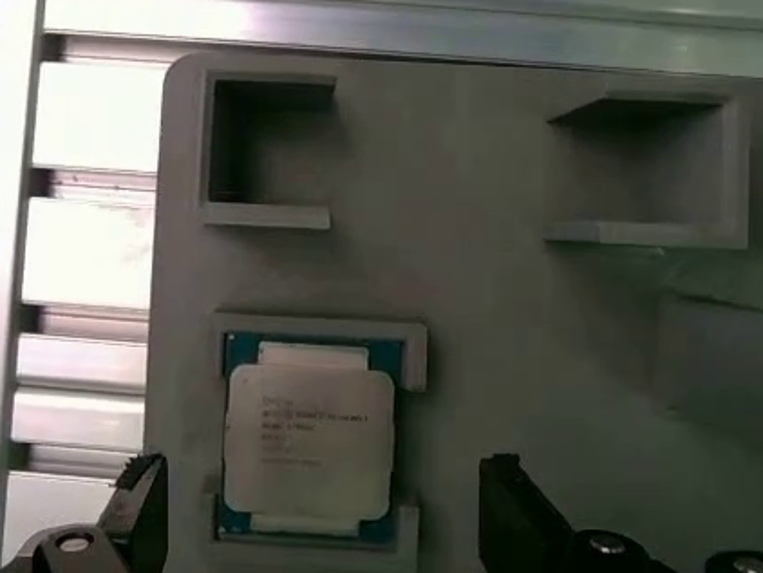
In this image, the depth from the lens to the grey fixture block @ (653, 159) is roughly 19 cm.
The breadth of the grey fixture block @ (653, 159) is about 5 cm.
